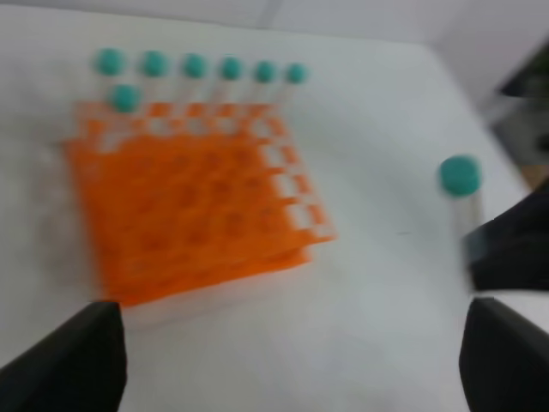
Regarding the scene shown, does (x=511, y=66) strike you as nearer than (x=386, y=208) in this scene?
No

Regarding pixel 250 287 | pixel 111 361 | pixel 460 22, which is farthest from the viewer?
pixel 460 22

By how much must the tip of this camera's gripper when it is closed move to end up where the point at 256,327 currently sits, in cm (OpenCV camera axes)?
(-2.1, 6.3, 28.6)

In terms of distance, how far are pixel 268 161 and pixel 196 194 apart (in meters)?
0.14

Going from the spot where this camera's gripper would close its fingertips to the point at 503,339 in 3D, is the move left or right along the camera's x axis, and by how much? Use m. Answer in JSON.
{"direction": "right", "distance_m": 0.041}

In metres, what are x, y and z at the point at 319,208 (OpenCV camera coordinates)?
(0.041, -0.001, 0.522)

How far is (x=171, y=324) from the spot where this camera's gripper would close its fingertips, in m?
0.28

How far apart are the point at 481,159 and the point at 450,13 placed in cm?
24.6

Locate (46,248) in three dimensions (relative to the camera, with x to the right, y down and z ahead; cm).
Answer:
(-16.4, 2.8, 37.2)

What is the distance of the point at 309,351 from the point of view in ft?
1.37

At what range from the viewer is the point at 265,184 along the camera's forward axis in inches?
17.61

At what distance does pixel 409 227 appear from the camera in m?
0.57

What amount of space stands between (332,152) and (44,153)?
0.993 feet

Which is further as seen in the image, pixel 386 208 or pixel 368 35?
pixel 368 35

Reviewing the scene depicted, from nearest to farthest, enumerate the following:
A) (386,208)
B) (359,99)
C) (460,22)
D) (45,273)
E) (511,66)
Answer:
(45,273) → (386,208) → (359,99) → (460,22) → (511,66)

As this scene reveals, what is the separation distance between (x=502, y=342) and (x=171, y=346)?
0.30 meters

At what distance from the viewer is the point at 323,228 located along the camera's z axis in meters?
0.51

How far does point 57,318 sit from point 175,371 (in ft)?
0.28

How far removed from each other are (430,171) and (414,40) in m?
0.28

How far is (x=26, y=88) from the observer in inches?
17.60

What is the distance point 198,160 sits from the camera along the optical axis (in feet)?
1.34

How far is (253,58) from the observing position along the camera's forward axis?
0.63 metres

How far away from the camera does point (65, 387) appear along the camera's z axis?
9.3cm

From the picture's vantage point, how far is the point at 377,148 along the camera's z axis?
25.03 inches

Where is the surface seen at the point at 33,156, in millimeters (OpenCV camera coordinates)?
(-192, -41, 410)

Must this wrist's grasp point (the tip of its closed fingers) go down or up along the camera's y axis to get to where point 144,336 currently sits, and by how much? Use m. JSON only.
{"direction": "down", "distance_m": 0.059}

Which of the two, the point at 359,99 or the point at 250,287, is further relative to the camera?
the point at 359,99
